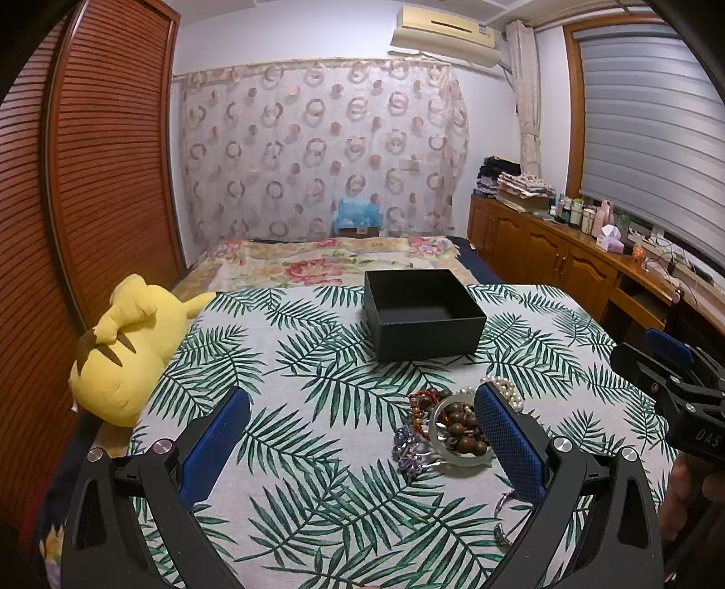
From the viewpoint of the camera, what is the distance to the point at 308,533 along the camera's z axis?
0.155 m

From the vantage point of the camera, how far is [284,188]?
6.382ft

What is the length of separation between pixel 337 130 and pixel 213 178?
103.1 centimetres

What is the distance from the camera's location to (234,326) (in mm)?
369

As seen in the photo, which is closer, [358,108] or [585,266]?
[585,266]

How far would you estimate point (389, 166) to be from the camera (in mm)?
1974

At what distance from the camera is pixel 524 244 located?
1.551 meters

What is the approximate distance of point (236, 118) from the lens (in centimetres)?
158.2

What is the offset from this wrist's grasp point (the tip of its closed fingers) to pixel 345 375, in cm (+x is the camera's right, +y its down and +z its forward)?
(-1.8, 3.9, 17.0)

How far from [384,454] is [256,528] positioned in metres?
0.127

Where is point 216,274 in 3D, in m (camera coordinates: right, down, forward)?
(-0.633, -0.147, 1.088)

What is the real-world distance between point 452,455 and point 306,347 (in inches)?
8.37

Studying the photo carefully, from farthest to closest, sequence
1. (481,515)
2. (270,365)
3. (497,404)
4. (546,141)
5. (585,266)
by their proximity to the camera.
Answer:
(546,141) > (585,266) > (270,365) > (481,515) > (497,404)

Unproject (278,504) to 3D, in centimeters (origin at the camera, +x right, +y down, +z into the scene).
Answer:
(-6.6, 15.5, 17.3)

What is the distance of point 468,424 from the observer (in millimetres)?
223

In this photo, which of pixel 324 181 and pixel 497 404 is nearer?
pixel 497 404

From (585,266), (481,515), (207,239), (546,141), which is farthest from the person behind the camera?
(207,239)

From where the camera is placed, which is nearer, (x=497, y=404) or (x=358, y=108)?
(x=497, y=404)

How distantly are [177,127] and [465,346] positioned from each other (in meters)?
2.474

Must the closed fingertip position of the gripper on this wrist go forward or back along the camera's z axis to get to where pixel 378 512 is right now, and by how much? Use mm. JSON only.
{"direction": "forward", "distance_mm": 43}

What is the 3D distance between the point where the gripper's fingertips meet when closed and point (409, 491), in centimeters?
13.3

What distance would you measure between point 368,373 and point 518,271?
5.695 ft

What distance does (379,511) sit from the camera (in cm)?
17.4

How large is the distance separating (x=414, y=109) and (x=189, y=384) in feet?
7.435

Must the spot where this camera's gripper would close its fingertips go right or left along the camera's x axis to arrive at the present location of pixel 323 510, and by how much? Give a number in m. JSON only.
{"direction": "left", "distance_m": 0.030}

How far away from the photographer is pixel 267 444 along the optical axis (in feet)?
0.728

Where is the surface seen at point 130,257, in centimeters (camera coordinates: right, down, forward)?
(-87.5, -19.5, 76.8)
